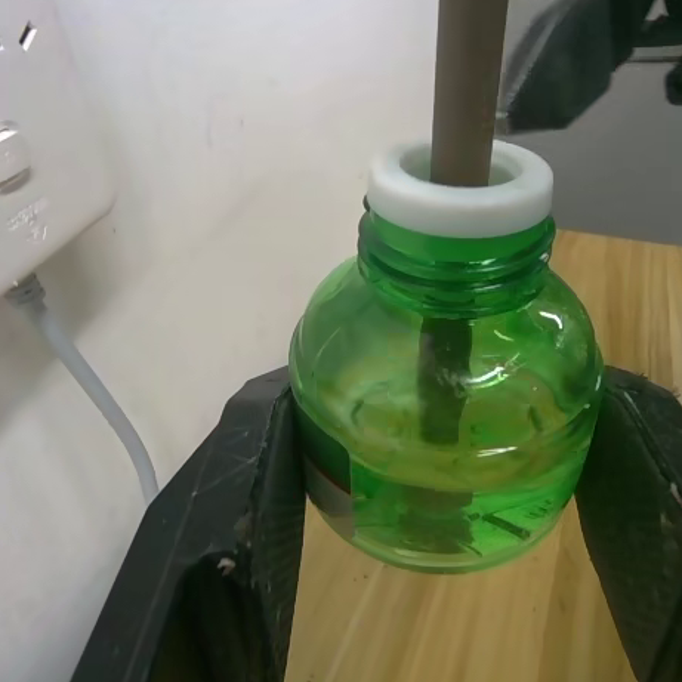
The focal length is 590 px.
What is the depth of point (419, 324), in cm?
7.1
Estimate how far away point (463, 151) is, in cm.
6.5
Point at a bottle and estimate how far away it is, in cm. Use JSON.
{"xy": [444, 358], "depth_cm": 7.0}
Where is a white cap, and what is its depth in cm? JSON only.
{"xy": [514, 203], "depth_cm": 6.2}
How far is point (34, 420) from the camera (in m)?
0.23
